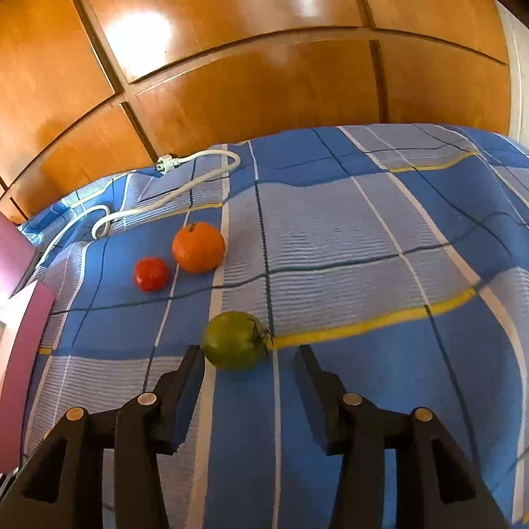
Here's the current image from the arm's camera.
The photo places the red tomato at a depth of 0.182 m.
Measured across, the green fruit comes to 0.034 m.
The orange at (198, 245) measures 0.039 m across.
The orange at (198, 245) lies at roughly 0.172 m from the camera.
